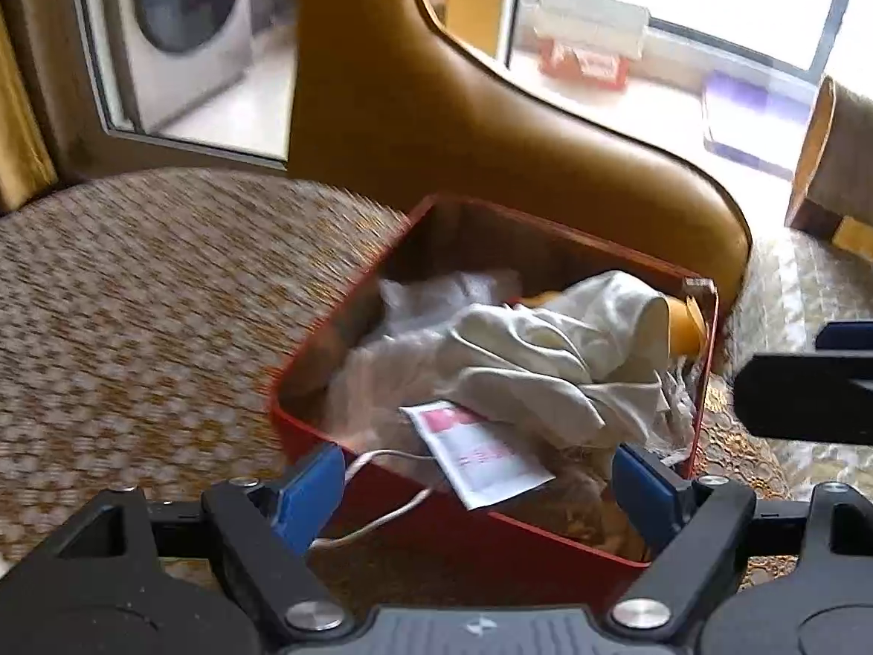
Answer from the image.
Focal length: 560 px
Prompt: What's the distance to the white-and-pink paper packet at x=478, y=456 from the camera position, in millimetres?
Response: 200 mm

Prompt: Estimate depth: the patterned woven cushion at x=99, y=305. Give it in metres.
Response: 0.314 m

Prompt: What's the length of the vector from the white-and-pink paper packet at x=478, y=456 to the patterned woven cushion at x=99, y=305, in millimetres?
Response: 288 mm

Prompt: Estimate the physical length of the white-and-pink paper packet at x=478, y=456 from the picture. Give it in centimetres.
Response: 4.4 cm

